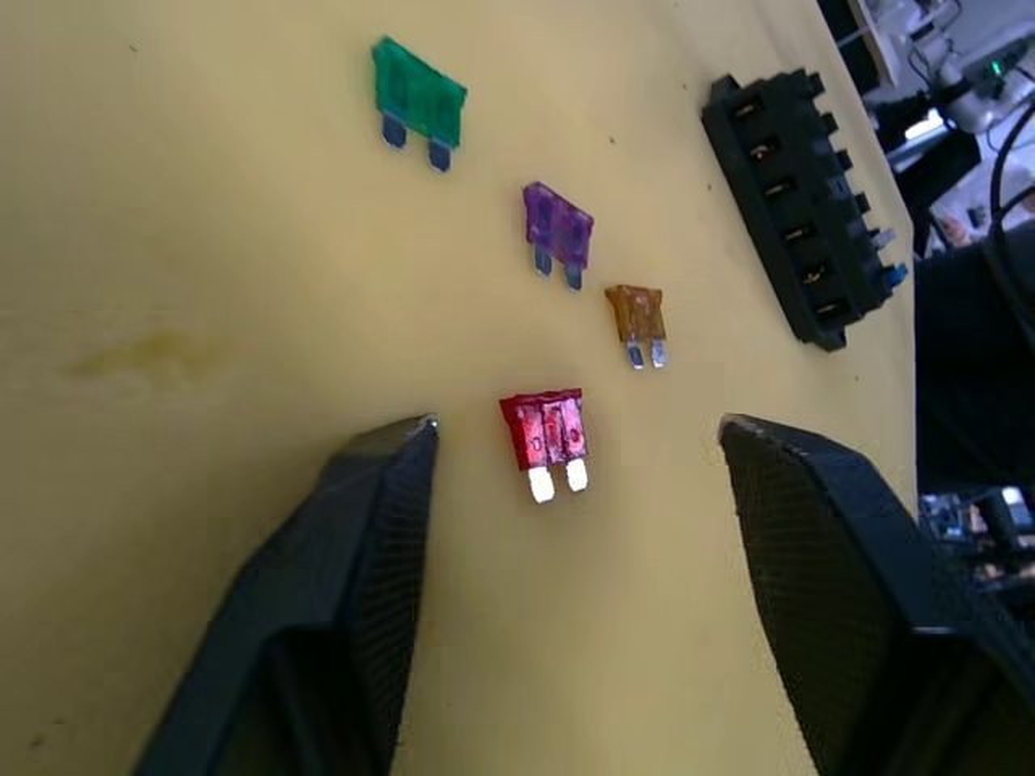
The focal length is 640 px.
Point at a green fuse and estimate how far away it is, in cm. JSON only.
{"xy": [422, 101], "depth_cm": 11.5}
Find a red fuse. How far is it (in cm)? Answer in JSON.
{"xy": [544, 421], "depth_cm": 11.2}
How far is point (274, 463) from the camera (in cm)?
8.0
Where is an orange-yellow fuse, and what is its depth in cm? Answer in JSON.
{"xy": [637, 306], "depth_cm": 15.0}
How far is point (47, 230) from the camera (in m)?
0.07
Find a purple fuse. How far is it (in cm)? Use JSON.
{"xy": [558, 230], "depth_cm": 13.6}
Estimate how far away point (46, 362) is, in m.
0.07
